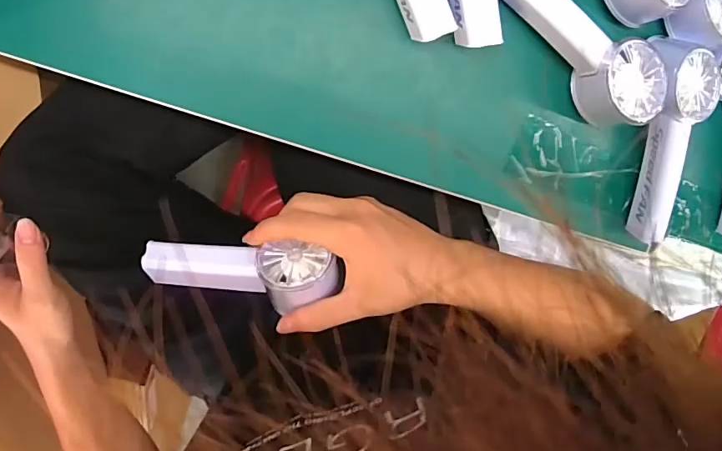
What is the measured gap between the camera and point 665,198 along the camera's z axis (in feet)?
1.156

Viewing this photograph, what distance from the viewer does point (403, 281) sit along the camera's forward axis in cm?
34.8

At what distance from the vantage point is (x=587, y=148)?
1.202 ft

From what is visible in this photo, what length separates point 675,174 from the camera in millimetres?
347

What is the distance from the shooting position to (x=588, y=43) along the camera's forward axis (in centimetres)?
30.1

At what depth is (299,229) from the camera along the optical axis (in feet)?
1.131

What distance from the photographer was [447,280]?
36.5cm

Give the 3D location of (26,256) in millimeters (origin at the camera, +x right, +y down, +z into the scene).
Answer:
(-211, 28, 281)

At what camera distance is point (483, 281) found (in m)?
0.378

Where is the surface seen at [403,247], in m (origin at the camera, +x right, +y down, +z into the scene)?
(0.030, 0.016, 0.354)

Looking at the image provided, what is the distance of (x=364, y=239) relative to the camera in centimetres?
34.0

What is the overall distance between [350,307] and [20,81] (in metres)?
0.557

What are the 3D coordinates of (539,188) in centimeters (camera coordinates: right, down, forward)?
(13.5, -2.2, 36.9)
